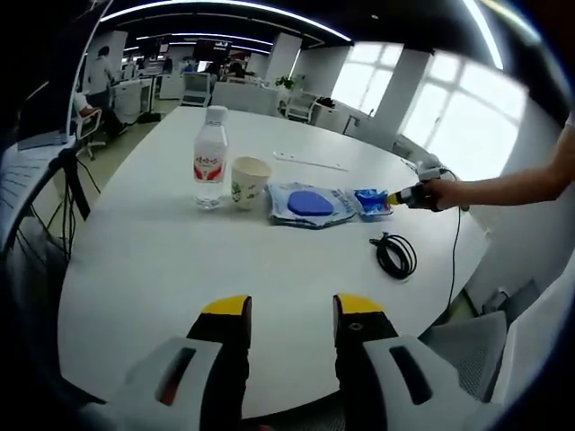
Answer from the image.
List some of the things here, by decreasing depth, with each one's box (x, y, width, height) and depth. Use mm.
1. gray mesh office chair: [286, 92, 32, 31], 3049 mm
2. green potted plant: [275, 75, 20, 15], 2997 mm
3. gray mesh office chair: [181, 73, 29, 34], 1978 mm
4. white ruler: [273, 152, 76, 20], 633 mm
5. small blue packet: [349, 189, 44, 33], 467 mm
6. wet wipes package: [267, 182, 90, 47], 386 mm
7. coiled black cable: [370, 233, 47, 46], 384 mm
8. paper cup: [232, 157, 39, 53], 295 mm
9. clear plastic water bottle: [193, 106, 35, 103], 242 mm

